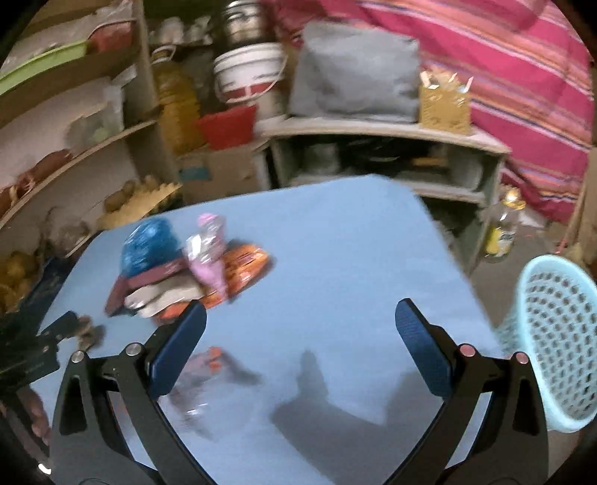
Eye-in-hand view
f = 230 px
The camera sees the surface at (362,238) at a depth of 29.4 centimeters.
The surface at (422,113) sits 52.3 centimeters from the camera.
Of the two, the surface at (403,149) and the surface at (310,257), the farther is the surface at (403,149).
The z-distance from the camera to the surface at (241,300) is 24.4 centimeters.
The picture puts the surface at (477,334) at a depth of 15.4 centimeters.
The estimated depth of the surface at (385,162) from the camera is 69.3 centimeters.
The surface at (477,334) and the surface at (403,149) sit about 69.8 centimeters from each other.
